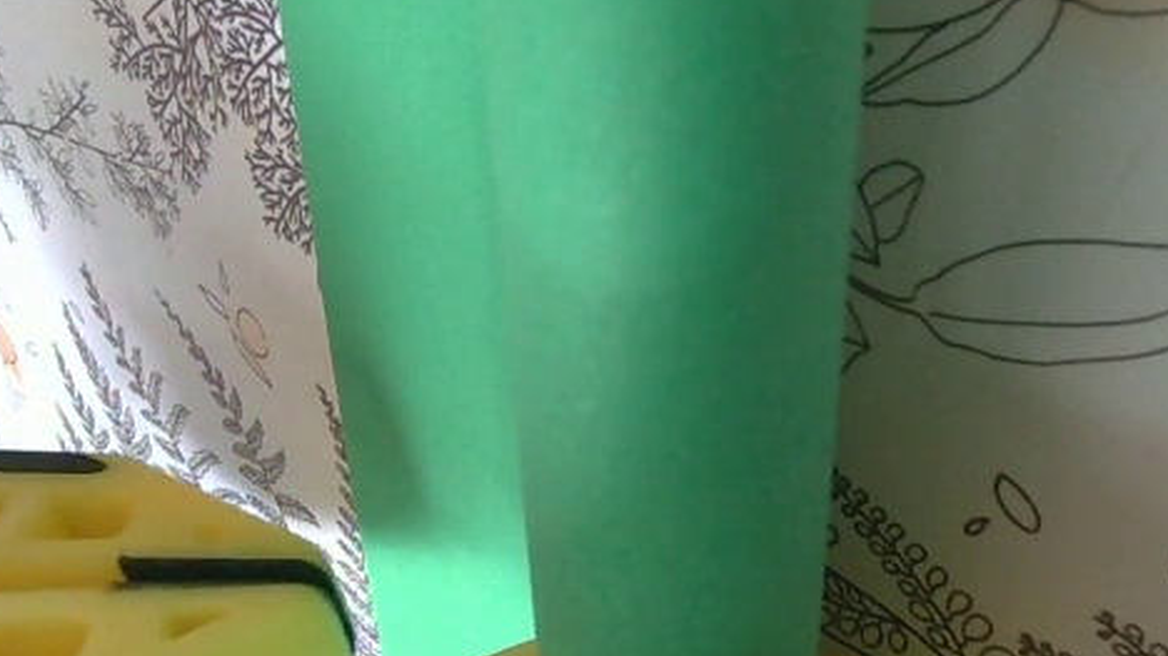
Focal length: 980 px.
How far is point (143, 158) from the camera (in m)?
0.137
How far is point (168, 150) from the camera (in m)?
0.132
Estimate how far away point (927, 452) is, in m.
0.070
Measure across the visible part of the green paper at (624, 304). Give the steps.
Actual size ≈ 1.7 cm
Endpoints: (505, 304), (842, 304)
Size in the image = 842 − 505 = 337 px
